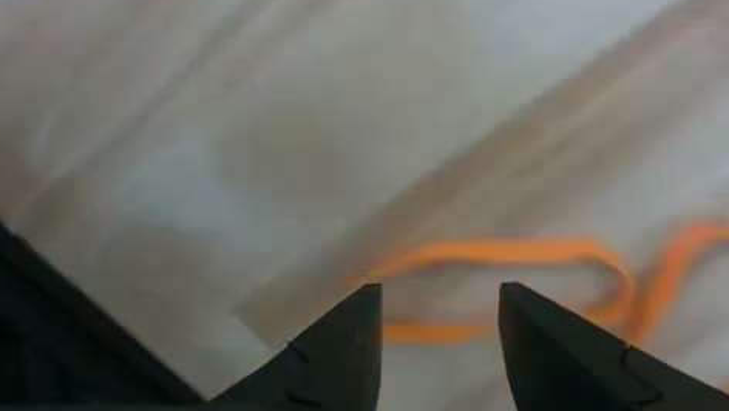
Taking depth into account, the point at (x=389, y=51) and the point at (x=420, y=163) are 27 millimetres apart.
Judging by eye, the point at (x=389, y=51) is 111 millimetres from the camera.
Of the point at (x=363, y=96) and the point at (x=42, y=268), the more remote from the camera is the point at (x=42, y=268).
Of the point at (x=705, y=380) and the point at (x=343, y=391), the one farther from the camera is the point at (x=705, y=380).
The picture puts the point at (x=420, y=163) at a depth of 120 millimetres.
